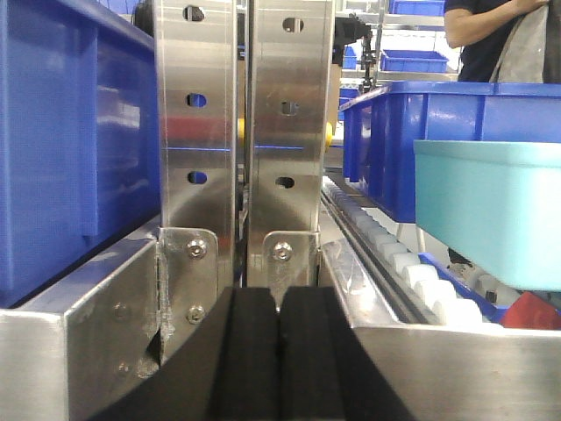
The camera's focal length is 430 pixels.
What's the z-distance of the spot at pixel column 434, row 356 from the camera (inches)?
around 6.7 inches

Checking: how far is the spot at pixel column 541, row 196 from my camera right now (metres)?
around 0.286 metres

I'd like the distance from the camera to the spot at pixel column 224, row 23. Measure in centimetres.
around 24.6 centimetres

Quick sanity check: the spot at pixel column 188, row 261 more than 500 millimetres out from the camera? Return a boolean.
false

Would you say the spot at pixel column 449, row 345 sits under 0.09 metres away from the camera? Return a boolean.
false

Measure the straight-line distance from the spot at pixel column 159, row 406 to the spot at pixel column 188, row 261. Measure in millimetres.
around 217 millimetres

